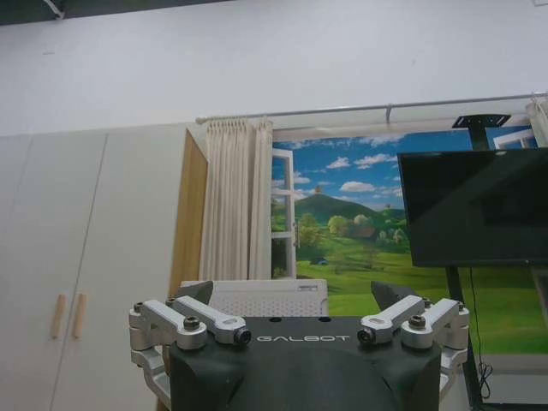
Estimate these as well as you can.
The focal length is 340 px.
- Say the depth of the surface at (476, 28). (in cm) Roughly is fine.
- The camera is 226 cm from the surface at (476, 28).
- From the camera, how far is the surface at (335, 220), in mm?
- 1887 mm.
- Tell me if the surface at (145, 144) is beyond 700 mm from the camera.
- yep
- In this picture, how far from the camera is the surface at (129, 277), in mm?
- Roughly 1374 mm from the viewpoint.
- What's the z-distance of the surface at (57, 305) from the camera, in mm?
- 1353 mm or so.
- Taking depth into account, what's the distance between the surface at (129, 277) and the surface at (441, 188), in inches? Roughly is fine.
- I get 57 in.
